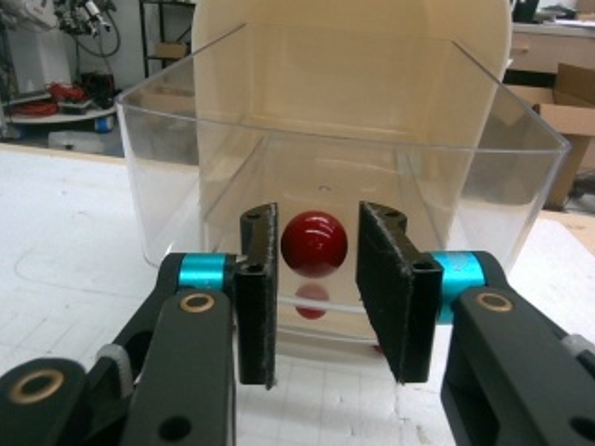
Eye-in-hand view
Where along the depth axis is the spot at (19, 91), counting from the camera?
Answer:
It's 8.6 feet away.
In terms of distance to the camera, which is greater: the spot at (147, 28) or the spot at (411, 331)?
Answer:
Probably the spot at (147, 28).
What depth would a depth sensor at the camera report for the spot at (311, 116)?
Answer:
1.0 feet, roughly.
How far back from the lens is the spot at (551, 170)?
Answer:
Approximately 0.3 feet.
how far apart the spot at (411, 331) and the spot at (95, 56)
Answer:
Somewhere around 11.5 feet.
